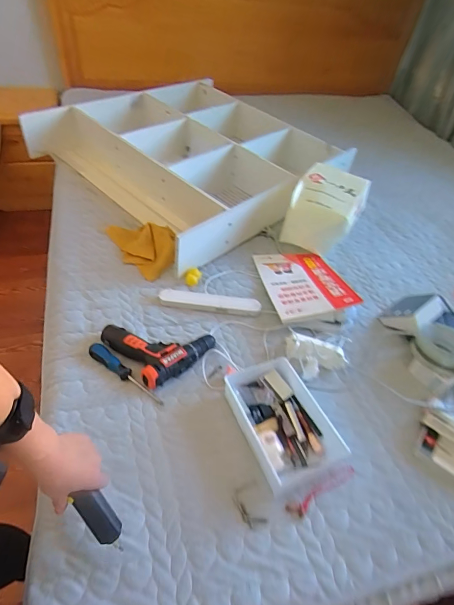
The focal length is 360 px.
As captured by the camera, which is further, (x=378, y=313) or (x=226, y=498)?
(x=378, y=313)

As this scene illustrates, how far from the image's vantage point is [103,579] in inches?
19.39

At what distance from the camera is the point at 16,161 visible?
4.723 ft

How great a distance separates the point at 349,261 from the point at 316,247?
132 millimetres

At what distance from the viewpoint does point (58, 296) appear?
2.795 feet

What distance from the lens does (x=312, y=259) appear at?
1.050 m

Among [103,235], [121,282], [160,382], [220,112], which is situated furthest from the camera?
[220,112]

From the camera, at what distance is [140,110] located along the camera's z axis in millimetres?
1410

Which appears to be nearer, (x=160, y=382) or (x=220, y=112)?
(x=160, y=382)

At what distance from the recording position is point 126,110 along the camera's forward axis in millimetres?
1419

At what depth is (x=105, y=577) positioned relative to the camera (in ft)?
1.622

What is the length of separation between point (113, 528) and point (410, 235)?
1205 mm

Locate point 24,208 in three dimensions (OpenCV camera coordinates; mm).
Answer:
(-938, -438, 1647)

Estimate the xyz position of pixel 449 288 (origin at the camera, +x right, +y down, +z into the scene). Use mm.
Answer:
(665, -43, 1062)

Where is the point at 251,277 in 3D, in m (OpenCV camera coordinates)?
(0.070, -0.071, 1.004)

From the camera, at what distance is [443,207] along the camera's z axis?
1309 millimetres

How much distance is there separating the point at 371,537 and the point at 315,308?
468 mm

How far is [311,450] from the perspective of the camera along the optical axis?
65.9 cm

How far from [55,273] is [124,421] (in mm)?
446

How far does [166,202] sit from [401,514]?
0.986 meters

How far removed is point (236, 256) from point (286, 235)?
6.57 inches

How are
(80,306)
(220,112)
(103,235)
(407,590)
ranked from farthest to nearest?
(220,112)
(103,235)
(80,306)
(407,590)
